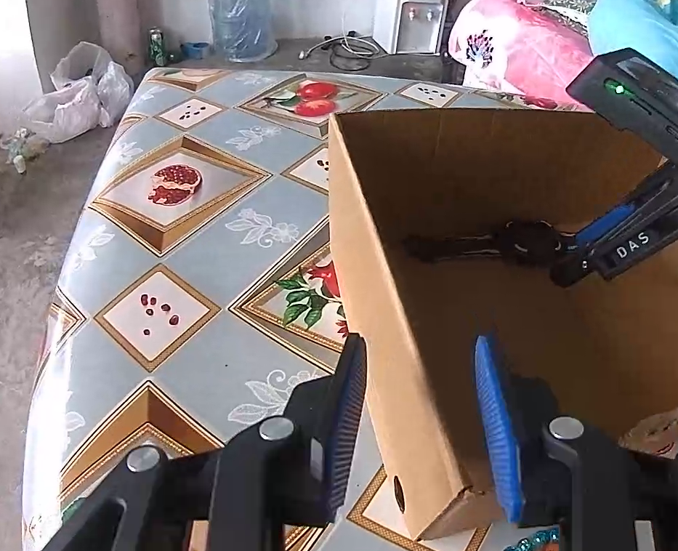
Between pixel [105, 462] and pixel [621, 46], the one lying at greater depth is pixel [621, 46].
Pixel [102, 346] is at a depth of 0.267 m.
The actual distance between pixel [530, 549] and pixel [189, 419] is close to 0.197 m.
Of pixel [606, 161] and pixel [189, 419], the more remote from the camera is pixel [606, 161].
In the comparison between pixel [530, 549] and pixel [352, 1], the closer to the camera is pixel [530, 549].
